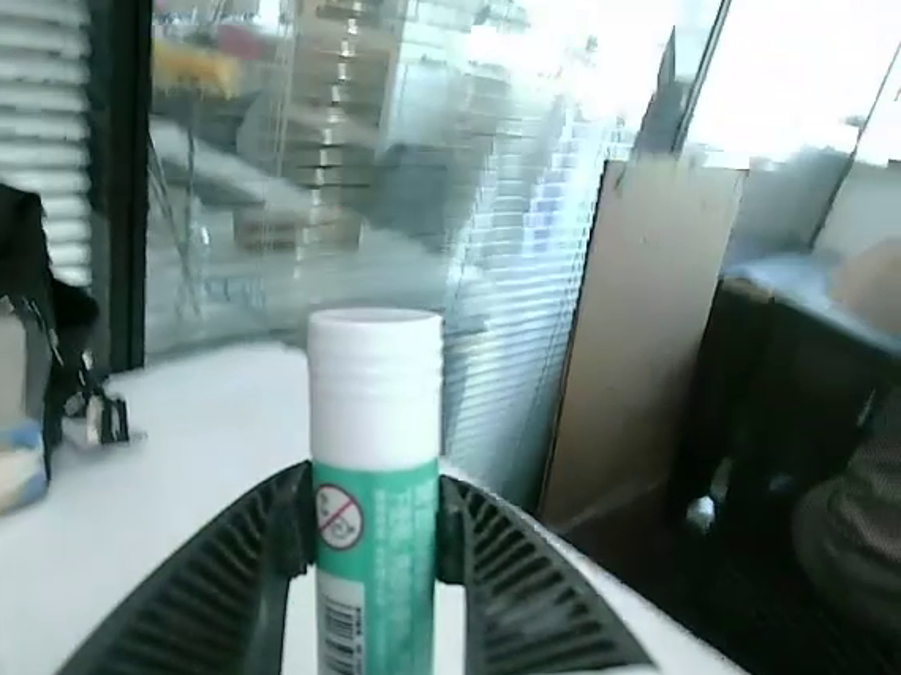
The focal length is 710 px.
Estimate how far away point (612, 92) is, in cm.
106.5
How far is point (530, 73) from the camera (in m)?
0.95
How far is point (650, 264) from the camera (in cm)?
123.9
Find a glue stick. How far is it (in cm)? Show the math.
Pixel: (375, 539)
Opposite edges: (318, 533), (435, 533)
Span in the image = 435 - 318 = 117 px
Physical span ~ 2.1 cm
Depth = focal length * physical span / span in the image = 710 * 2.1 / 117 = 12.7 cm
